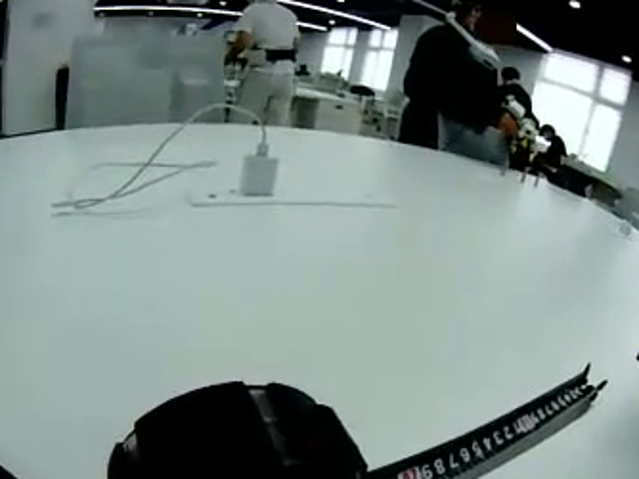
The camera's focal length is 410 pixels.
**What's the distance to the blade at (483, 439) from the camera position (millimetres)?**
198 mm

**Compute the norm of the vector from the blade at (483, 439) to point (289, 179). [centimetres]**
49.8 cm

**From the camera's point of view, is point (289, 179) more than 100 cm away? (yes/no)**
no

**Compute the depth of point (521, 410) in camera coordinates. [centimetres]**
22.3 cm

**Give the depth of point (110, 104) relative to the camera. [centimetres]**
91.7 cm

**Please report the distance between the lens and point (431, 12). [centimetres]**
539.2 cm

